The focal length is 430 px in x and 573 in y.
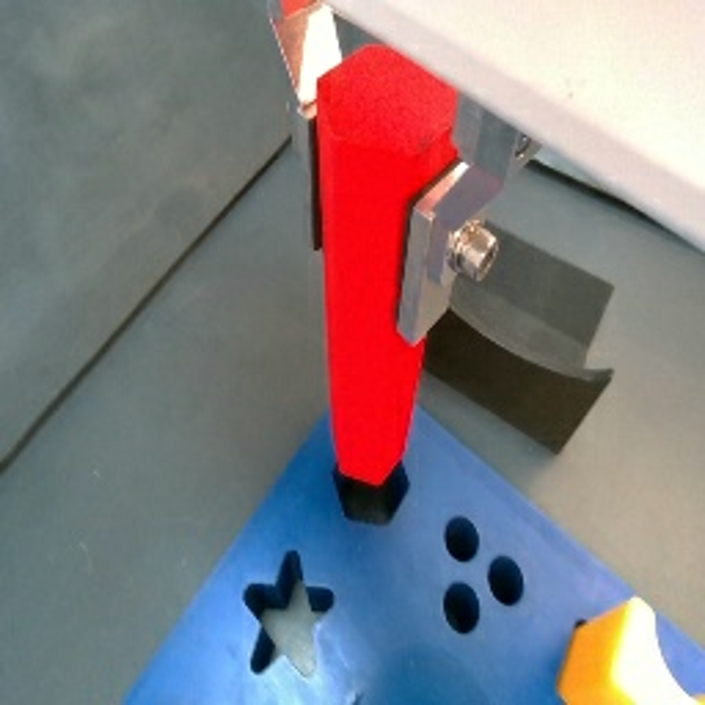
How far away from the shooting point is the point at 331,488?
243 mm

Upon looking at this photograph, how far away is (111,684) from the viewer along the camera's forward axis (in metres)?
0.244

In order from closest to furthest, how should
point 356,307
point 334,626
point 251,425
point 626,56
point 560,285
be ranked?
point 626,56, point 356,307, point 334,626, point 251,425, point 560,285

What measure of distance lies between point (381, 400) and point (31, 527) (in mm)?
253

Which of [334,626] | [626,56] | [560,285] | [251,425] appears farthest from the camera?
[560,285]

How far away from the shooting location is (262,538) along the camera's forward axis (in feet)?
0.756

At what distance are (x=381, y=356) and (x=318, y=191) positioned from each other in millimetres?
55

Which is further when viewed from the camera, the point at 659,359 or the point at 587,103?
the point at 659,359

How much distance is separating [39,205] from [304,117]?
27.7 cm

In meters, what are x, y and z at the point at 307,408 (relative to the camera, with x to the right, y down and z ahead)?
(-0.028, 0.030, 0.322)

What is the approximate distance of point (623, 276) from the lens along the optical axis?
37.8 centimetres

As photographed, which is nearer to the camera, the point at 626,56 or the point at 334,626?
the point at 626,56

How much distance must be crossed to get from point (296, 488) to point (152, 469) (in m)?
0.122

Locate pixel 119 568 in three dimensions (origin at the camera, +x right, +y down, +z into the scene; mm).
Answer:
(-143, 102, 272)

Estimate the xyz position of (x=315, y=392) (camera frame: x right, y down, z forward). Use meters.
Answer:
(-0.022, 0.021, 0.328)

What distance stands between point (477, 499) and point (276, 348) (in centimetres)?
17.9

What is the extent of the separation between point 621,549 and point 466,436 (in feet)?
0.358

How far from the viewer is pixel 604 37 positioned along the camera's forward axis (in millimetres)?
65

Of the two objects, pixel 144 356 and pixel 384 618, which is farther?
pixel 144 356

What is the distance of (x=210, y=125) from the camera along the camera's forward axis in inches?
15.70

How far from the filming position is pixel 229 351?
0.345 meters

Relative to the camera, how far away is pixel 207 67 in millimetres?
399

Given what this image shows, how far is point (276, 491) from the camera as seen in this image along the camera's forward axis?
24.2 centimetres
